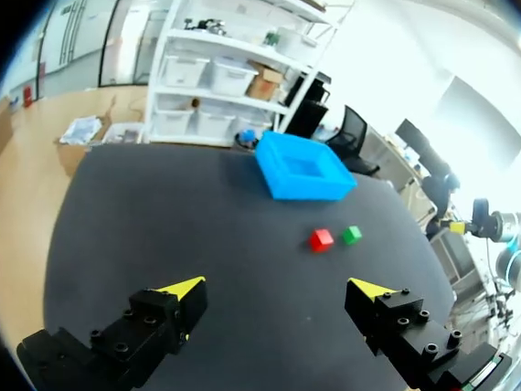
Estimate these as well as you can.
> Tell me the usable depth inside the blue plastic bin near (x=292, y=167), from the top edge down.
approx. 6.4cm
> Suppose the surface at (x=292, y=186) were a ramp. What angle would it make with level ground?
approx. 88 degrees
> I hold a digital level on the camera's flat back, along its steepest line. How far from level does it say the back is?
approx. 49 degrees
